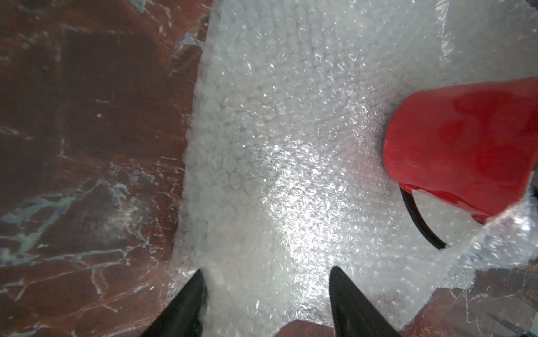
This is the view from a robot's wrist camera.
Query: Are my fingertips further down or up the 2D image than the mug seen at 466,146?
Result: down
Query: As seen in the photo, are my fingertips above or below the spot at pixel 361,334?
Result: above
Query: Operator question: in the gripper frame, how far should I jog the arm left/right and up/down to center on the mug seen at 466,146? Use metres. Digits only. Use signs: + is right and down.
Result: [0.120, -0.047]
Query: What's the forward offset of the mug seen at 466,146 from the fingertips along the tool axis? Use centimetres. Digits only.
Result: 4.4
